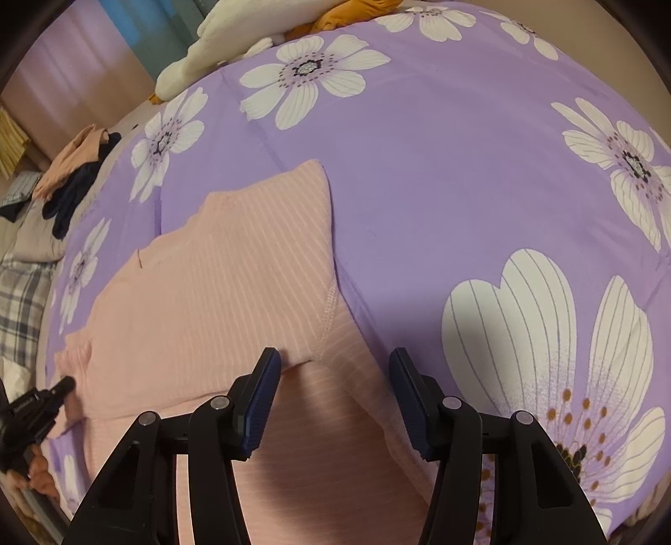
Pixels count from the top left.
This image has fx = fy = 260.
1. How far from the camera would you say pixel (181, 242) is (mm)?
215 millimeters
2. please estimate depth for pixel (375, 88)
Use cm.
22.9 centimeters
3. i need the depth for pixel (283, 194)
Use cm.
19.0 centimeters
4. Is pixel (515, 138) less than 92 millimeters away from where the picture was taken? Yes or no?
no
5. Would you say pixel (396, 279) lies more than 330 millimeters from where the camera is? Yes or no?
no
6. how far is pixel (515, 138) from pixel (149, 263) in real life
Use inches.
14.8 inches
